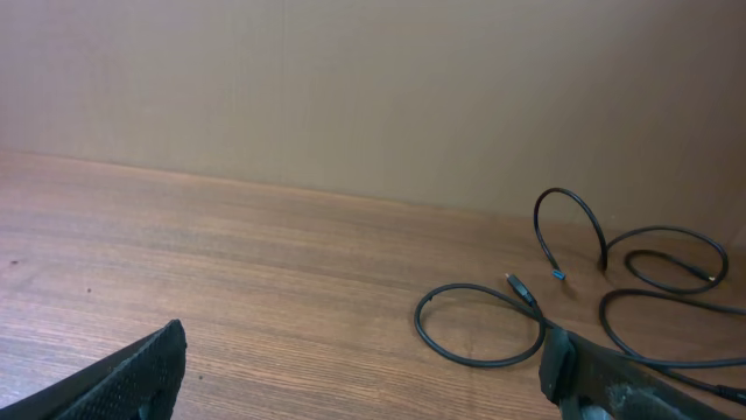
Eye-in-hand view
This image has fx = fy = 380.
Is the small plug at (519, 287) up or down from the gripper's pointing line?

down

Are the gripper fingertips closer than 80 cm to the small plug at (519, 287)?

yes

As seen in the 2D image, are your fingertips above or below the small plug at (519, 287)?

below

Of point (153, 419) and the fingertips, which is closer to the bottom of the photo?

point (153, 419)

